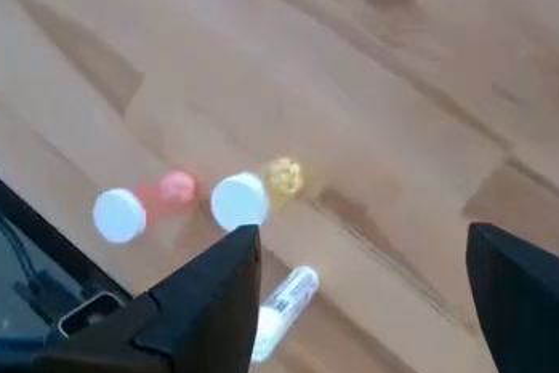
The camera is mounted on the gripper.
Euclidean distance to the yellow bottle located at 252,192 from fingertips = 128 mm.
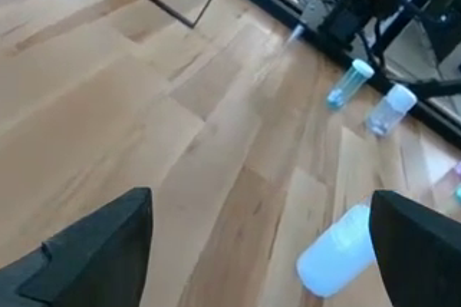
Euclidean distance to the white bottle located at 336,251 from fingertips = 199 mm.
